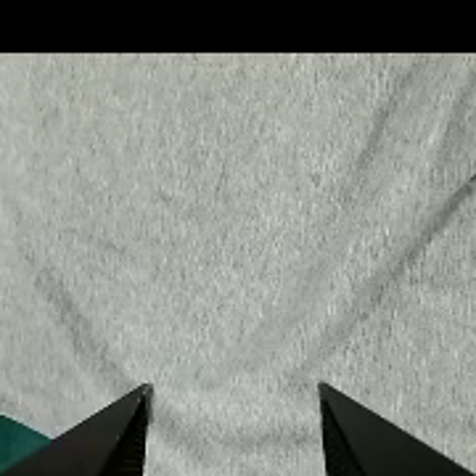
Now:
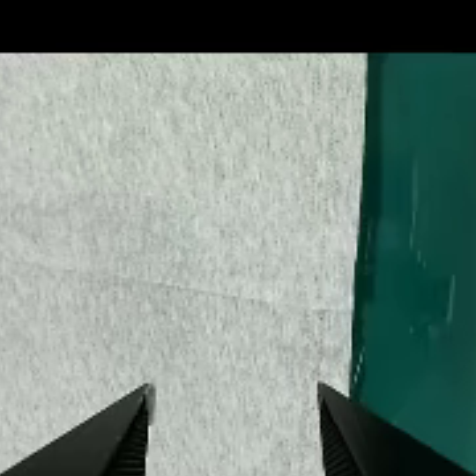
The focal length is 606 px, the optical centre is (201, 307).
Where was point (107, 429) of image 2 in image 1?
on the gripper
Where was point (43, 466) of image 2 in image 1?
on the gripper
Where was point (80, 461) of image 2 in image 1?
on the gripper
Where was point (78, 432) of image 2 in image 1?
on the gripper
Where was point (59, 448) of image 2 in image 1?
on the gripper
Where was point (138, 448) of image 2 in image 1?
on the gripper
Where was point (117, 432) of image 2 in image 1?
on the gripper
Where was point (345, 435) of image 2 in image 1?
on the gripper
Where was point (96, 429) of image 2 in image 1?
on the gripper
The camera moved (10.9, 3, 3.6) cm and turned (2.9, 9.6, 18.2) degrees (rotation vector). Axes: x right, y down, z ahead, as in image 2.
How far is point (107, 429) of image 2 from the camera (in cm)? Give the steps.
Same point in image 1: it moves with the camera, so can't triangulate
Depth by eye ≈ 13.4 cm
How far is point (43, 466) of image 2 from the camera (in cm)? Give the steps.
Same point in image 1: it moves with the camera, so can't triangulate
Depth by eye ≈ 11.6 cm
